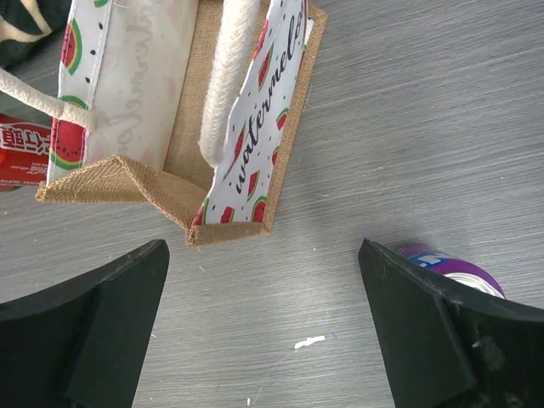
Straight-line range from the fingertips to the bag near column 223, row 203: 6.3 cm.
The TCP must translate sideways to align with the purple can near column 457, row 269, by 11.8 cm to the right.
Seen from the wrist camera, the red can near column 23, row 139 is offset from the fingertips by 21.7 cm to the left.
Along the camera's viewing axis, the red can near column 23, row 139 is 29.6 cm out.
The purple can near column 457, row 269 lies ahead of the gripper tips, along the gripper axis, by 1.8 cm.
